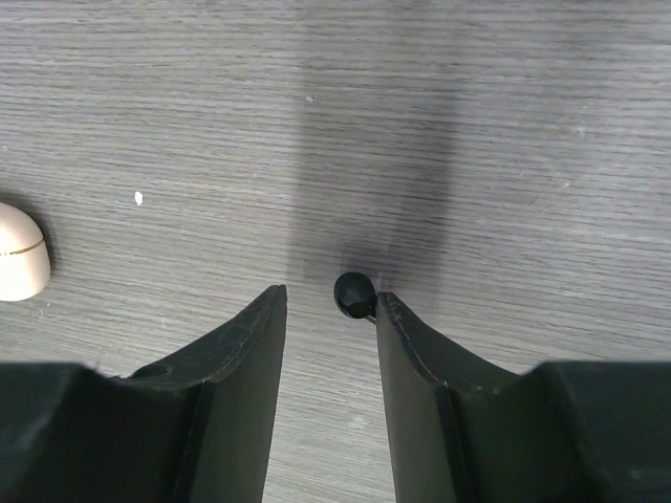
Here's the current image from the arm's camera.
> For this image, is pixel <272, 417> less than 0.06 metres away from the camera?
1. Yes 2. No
2. No
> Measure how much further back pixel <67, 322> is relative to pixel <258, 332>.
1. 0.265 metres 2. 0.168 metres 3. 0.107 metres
3. 0.107 metres
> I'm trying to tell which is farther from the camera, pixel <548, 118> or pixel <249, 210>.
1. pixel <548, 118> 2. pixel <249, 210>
2. pixel <249, 210>
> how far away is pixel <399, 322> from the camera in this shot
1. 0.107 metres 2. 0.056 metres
1. 0.107 metres
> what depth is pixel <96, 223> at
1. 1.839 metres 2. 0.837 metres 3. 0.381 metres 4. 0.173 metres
4. 0.173 metres
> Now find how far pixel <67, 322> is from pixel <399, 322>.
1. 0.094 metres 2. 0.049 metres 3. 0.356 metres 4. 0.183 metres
4. 0.183 metres
